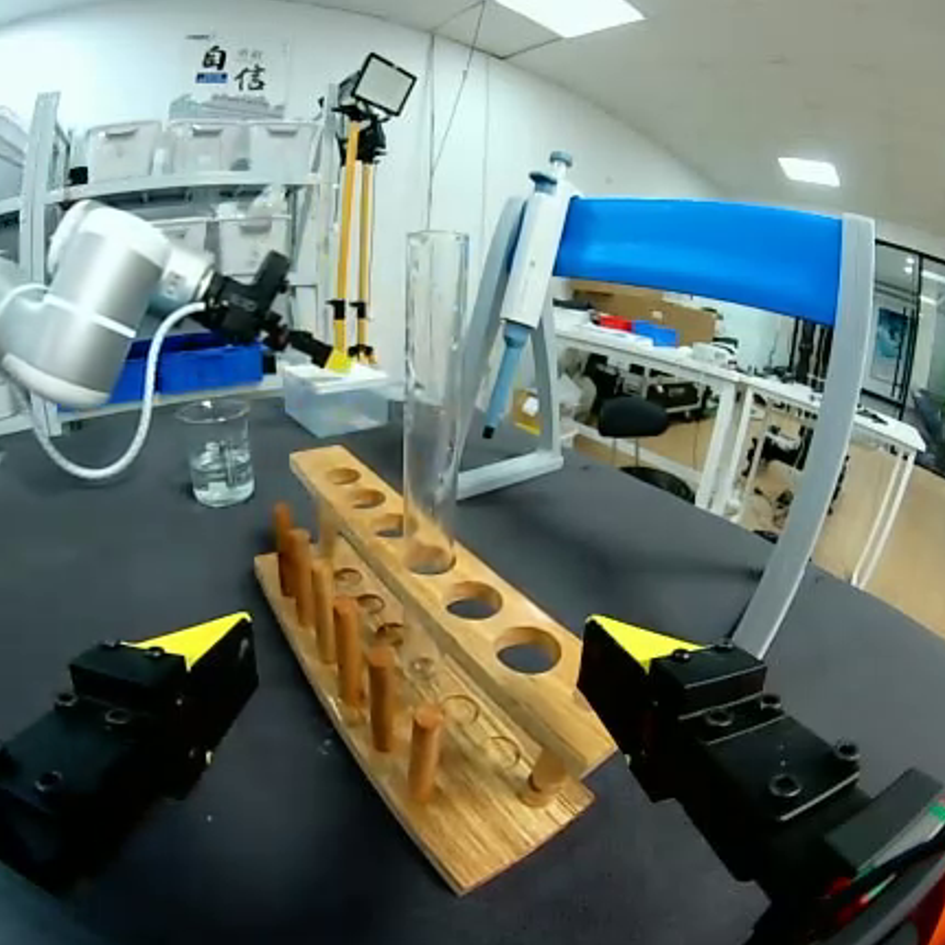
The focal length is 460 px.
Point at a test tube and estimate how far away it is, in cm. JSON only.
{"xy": [435, 253], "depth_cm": 13.1}
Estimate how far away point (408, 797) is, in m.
0.147
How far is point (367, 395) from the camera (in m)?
0.570
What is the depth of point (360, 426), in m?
0.580
